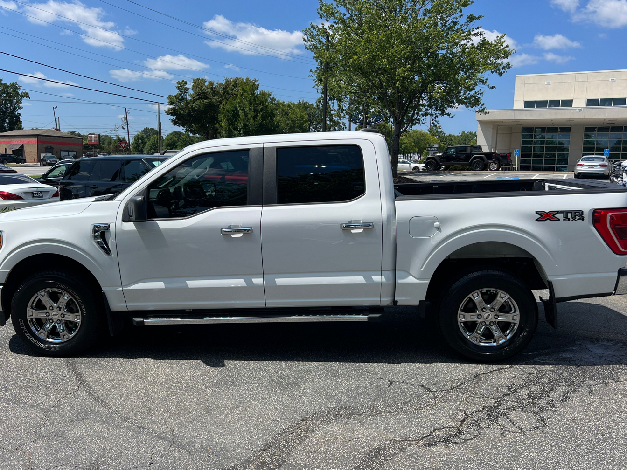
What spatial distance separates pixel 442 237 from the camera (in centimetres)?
445

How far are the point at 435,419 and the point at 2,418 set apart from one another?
306cm

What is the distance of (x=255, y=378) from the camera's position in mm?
4348

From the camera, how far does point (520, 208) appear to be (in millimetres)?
4455

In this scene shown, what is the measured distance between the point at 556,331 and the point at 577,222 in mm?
1538

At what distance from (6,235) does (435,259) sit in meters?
3.81

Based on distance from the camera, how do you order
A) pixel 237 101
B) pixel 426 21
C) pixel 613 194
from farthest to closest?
1. pixel 237 101
2. pixel 426 21
3. pixel 613 194

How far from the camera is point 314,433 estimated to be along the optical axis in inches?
137

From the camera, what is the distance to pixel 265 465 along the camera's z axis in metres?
3.13

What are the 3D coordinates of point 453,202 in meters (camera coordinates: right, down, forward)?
(1.17, -0.27, 4.48)

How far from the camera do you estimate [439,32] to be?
88.5ft

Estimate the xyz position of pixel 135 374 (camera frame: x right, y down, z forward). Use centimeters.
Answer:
(-152, 119, 446)

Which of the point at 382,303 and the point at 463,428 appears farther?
the point at 382,303

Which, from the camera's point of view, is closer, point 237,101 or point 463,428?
point 463,428

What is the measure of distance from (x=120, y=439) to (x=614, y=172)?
20982mm

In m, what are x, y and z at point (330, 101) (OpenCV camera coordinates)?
(1.29, -10.01, 39.65)

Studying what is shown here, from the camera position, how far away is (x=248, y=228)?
4408 millimetres

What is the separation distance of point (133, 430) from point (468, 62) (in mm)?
27862

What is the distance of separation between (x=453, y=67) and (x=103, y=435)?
27.3 m

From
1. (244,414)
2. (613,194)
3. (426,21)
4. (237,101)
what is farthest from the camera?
(237,101)

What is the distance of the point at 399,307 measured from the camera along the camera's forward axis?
21.1 feet

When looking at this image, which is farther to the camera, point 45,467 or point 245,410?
point 245,410

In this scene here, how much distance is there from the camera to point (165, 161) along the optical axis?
4492 mm
